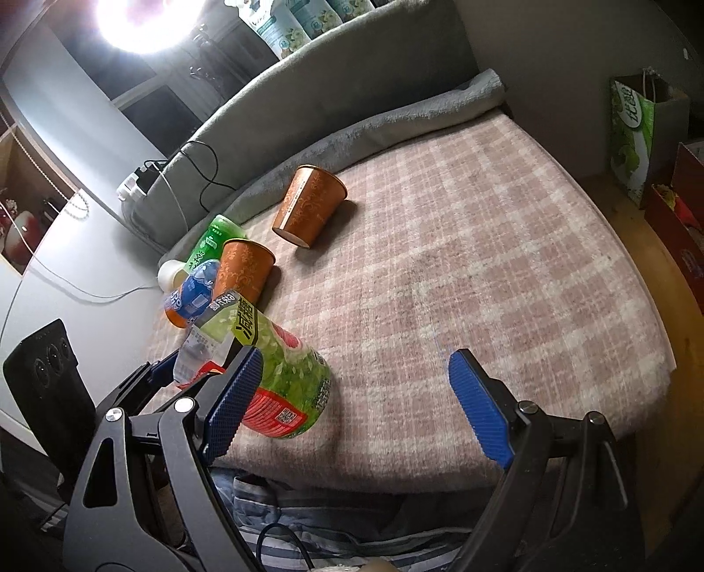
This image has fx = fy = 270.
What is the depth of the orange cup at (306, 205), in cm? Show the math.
Real size ≈ 5.7 cm
Edges: (286, 195), (329, 217)
Apparent size = √((329 - 286)² + (217 - 195)²) = 48 px
Depth = focal length × real size / apparent size = 270 × 5.7 / 48 = 32.1 cm
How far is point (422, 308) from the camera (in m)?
0.20
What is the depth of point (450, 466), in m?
0.13
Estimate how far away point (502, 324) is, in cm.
16.2
